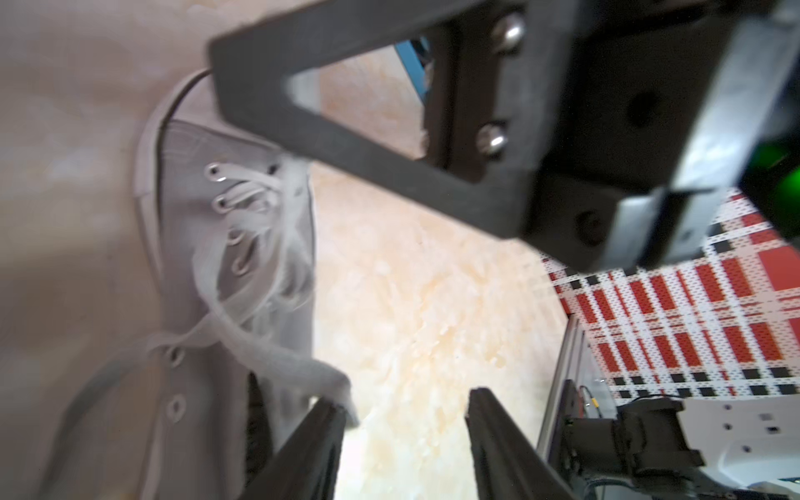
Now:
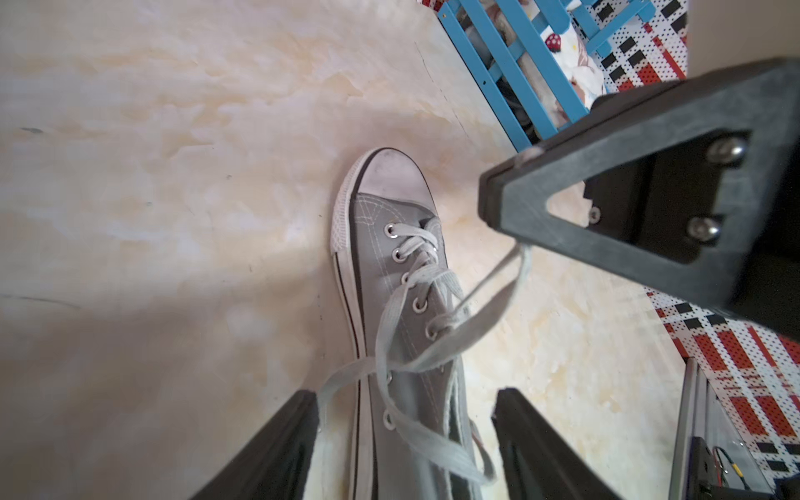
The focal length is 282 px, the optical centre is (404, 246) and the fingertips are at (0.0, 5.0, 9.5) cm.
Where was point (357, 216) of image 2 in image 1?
[165, 149]
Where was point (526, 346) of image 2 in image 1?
[414, 309]
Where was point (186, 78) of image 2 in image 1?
out of view
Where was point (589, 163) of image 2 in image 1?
[341, 29]
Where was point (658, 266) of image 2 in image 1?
[445, 186]
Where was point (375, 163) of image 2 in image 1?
[204, 85]
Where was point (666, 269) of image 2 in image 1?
[454, 191]
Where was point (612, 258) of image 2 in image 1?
[391, 175]
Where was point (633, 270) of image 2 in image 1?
[416, 190]
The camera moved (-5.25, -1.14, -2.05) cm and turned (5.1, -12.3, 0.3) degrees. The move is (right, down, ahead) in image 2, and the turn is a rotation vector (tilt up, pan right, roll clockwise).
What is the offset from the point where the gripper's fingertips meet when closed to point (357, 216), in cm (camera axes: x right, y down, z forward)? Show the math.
In image 1: (165, 149)
Lens distortion: small
Without the rotation = (165, 149) rotated by (-5.1, 12.3, -0.3) degrees = (258, 188)
Shift in x = 258 - 357 = -99 px
Pixels from centre = 258 - 404 = -146 px
Depth = (focal length * move right - pixels from centre * move ahead) / shift = (282 * (-5.25) - (-146) * (-2.05)) / (-99) = (-1480.5 - 299.3) / (-99) = -1779.8 / (-99) = 18.0 cm
Right of the camera = (x - centre x) * depth / focal length = (357 - 404) * 18.0 / 282 = -3.0 cm
Down from the camera = (y - centre y) * depth / focal length = (216 - 246) * 18.0 / 282 = -1.9 cm
From the fingertips = (right, down, depth) - fingertips = (-3.0, -1.9, 18.0) - (0.0, 5.0, 9.5) = (-3.0, -6.9, 8.5) cm
Between the fingers? no
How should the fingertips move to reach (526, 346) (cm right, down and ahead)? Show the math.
In image 1: (414, 309)
Lens distortion: small
Without the rotation = (414, 309) rotated by (-5.1, 12.3, -0.3) degrees = (478, 338)
Shift in x = 478 - 526 = -48 px
Pixels from centre = 478 - 404 = 74 px
Depth = (focal length * move right - pixels from centre * move ahead) / shift = (282 * (-5.25) - 74 * (-2.05)) / (-48) = (-1480.5 - (-151.7)) / (-48) = -1328.8 / (-48) = 27.7 cm
Right of the camera ≈ 12.0 cm
Down from the camera ≈ 9.1 cm
From the fingertips = (right, down, depth) - fingertips = (12.0, 9.1, 27.7) - (0.0, 5.0, 9.5) = (12.0, 4.1, 18.2) cm
Between the fingers? no
